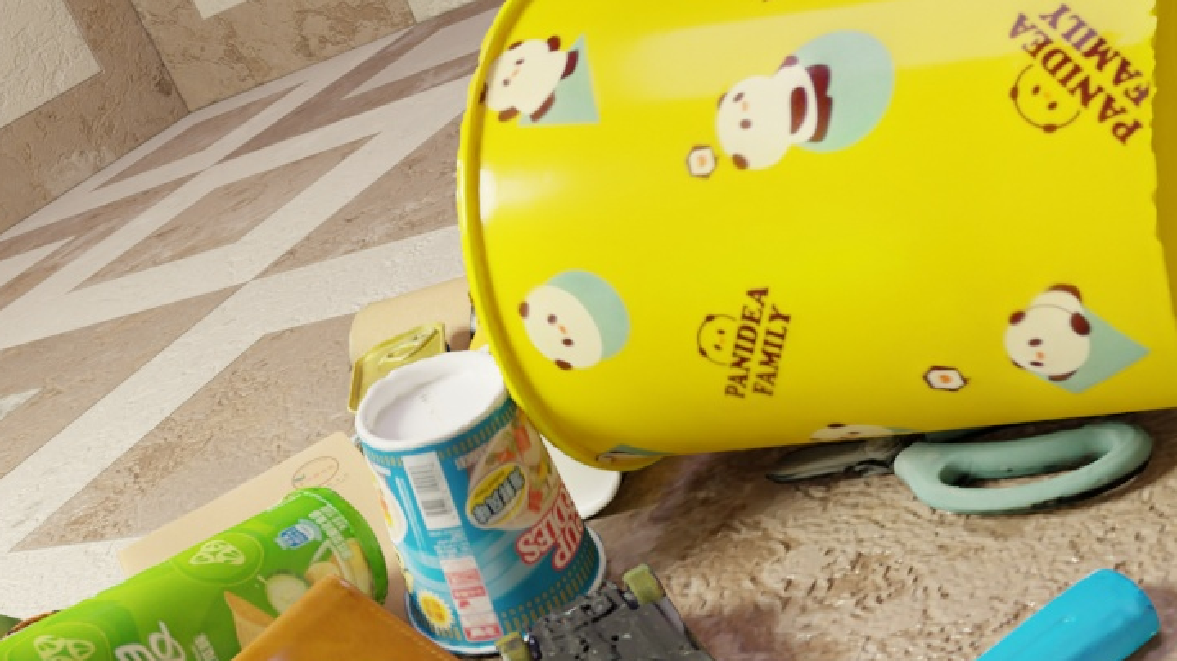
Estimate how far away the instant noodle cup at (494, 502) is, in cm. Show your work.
Edge pixels: (385, 374), (527, 629)
Physical span ~ 13.0 cm
Apparent span = sqrt((527 - 385)**2 + (629 - 374)**2) = 292 px
Focal length ~ 1500 px
Distance from the camera = focal length * physical span / apparent span = 1500 * 13.0 / 292 = 66.8 cm
